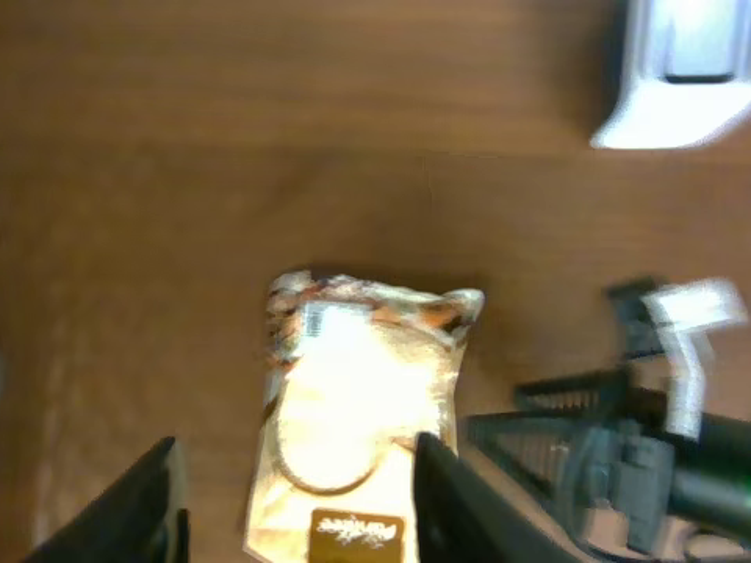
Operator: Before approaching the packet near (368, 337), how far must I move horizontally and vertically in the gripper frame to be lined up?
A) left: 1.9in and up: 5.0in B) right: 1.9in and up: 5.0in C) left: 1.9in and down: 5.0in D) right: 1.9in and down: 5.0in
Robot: D
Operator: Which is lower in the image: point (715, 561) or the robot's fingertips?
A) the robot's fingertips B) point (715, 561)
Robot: B
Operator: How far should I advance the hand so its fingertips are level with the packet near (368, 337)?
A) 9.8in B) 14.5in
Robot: A
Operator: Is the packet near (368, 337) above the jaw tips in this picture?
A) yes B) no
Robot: A
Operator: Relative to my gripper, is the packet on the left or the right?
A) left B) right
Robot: B
